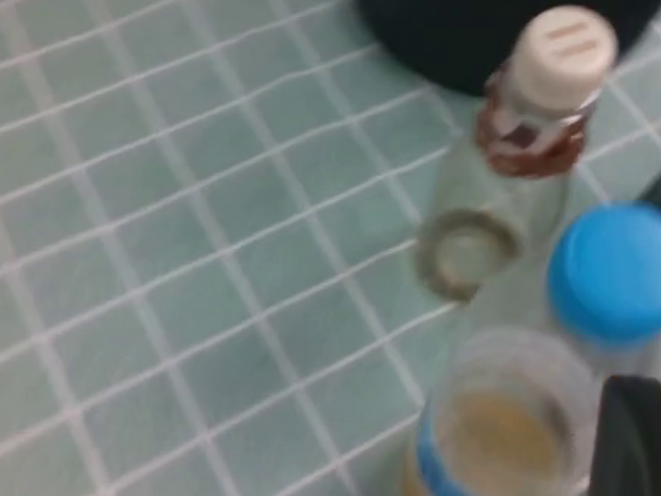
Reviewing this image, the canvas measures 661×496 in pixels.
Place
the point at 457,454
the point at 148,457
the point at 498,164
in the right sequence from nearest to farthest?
1. the point at 457,454
2. the point at 498,164
3. the point at 148,457

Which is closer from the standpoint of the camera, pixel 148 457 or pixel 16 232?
pixel 148 457

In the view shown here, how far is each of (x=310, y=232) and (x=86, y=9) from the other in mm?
194

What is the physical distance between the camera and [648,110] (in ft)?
1.698

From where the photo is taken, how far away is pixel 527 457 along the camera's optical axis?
288mm

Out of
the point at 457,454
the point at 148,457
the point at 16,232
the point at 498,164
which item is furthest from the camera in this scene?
the point at 16,232

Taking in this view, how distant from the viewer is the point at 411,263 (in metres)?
0.467

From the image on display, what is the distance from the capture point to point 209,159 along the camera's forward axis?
1.609 feet

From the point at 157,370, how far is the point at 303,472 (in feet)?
0.276

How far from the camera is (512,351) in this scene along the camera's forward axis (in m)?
0.257

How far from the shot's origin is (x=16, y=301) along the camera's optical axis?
44.8 cm

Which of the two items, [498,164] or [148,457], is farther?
[148,457]

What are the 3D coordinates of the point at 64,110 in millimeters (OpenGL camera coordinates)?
(-144, 75, -501)

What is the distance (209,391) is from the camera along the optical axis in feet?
1.419

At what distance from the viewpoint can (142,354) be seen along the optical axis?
43.9 cm

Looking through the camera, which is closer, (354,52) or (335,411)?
(335,411)

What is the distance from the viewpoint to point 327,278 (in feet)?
1.513

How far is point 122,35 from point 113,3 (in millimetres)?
24

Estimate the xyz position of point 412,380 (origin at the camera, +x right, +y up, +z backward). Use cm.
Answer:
(3.9, -6.3, -43.9)

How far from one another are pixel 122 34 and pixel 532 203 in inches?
10.49

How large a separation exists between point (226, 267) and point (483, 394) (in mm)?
213

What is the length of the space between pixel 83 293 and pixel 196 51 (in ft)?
0.521

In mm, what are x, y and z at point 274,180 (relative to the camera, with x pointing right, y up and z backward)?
(-30, 36, -486)
